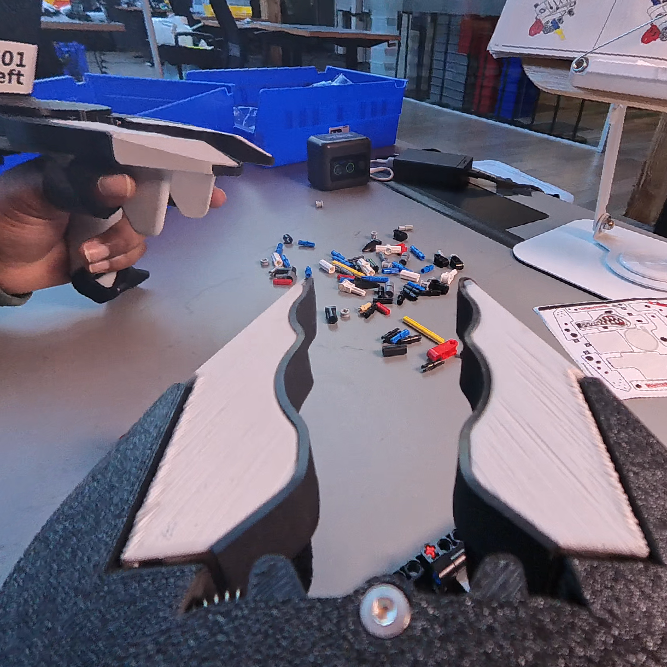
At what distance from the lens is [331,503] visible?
0.210 m

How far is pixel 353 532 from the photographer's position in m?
0.198

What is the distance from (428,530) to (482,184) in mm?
532

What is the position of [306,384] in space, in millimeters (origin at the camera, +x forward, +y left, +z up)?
(112, 5, -13)

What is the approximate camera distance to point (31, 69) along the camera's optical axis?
30.0 centimetres

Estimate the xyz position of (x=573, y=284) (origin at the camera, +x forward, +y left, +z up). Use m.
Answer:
(0.363, -0.216, 0.044)

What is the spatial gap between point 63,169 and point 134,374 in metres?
0.123

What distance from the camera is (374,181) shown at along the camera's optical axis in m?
0.607

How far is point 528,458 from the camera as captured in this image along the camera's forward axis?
0.072 meters

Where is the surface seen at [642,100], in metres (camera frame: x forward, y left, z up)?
(0.301, -0.235, 0.176)

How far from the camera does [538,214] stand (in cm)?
50.5

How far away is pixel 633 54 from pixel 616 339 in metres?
0.211

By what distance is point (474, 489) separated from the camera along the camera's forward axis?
0.225 ft

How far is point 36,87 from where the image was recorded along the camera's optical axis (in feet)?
1.863

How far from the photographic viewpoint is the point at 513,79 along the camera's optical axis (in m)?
4.342
